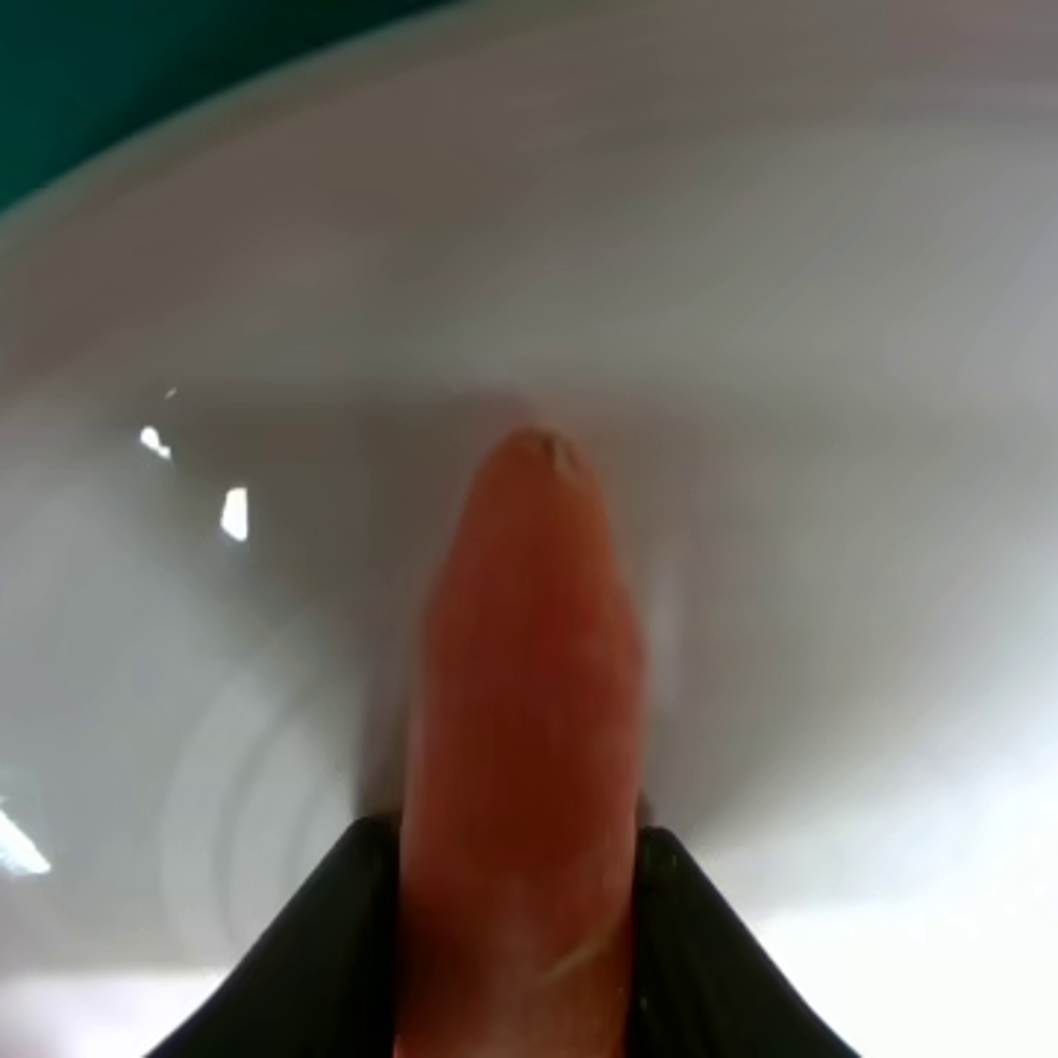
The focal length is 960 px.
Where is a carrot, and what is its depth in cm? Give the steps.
Position in the image: (524, 724)
Edge pixels: (413, 740), (639, 752)
Span in pixels = √((639 − 413)² + (752 − 740)²) = 226 px
True span ≈ 1.9 cm
Depth = focal length × true span ÷ span in pixels = 960 × 1.9 ÷ 226 = 8.1 cm
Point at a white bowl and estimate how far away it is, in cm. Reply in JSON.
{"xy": [950, 277], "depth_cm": 6.9}
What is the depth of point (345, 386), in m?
0.071
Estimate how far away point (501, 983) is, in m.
0.079
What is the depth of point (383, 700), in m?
0.086
